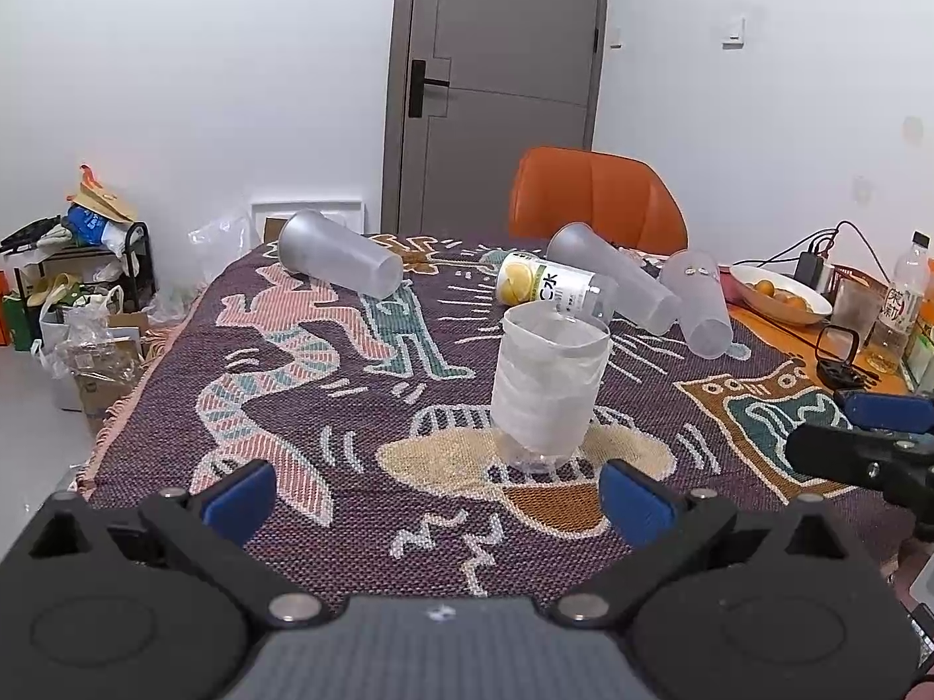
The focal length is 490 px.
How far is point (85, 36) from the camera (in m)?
1.282
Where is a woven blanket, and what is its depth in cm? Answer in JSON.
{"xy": [366, 398], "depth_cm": 38.2}
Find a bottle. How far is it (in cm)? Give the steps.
Pixel: (524, 275)
Edge pixels: (497, 275), (617, 297)
Size in pixels = √((617 − 497)² + (297 − 275)²) = 122 px
Real size ≈ 13.4 cm
Depth = focal length × real size / size in pixels = 490 × 13.4 / 122 = 53.8 cm
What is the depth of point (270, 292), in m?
0.558
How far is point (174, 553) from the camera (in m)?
0.072
